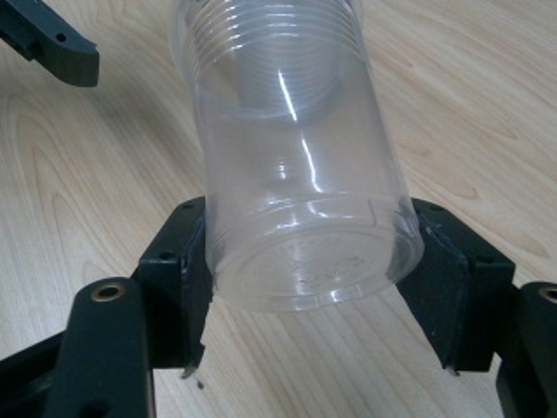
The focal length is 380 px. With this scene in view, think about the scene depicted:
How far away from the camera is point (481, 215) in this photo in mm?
237

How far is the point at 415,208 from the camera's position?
3.69 inches

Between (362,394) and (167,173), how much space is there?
0.176m

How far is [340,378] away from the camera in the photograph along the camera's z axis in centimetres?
18.6

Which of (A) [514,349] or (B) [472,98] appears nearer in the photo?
(A) [514,349]

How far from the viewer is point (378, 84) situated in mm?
300

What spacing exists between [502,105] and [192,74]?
272mm

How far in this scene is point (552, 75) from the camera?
1.005 ft

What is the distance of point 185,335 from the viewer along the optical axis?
7.3 centimetres

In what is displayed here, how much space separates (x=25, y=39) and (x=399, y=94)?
24.8cm

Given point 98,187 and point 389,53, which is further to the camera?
point 389,53

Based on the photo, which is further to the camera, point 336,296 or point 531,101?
point 531,101

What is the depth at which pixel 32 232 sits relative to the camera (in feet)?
0.748

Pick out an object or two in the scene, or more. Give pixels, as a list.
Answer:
- clear plastic cup (293, 157)

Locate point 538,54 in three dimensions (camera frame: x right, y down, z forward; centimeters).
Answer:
(21.8, -12.9, 32.1)

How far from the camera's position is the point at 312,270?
0.083 m

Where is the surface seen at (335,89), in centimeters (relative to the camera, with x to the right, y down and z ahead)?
(1.3, -2.6, 8.4)

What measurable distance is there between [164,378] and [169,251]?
0.140m
